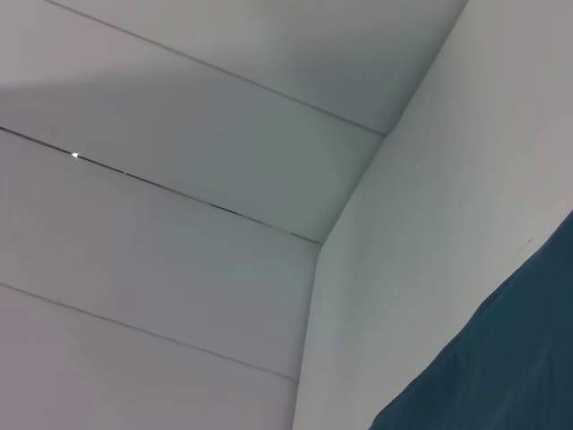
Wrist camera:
80 cm — is the shirt at column 509, row 359 closer than that to the camera?
Answer: Yes.
distance from camera to the panelled wall at column 179, row 224 in cm?
Answer: 127.7
depth from camera for pixel column 126, row 49
(in cm)
Answer: 110.0
How much further from the lens than pixel column 377, row 27 is pixel column 281, row 322 in cm?
Answer: 21.1
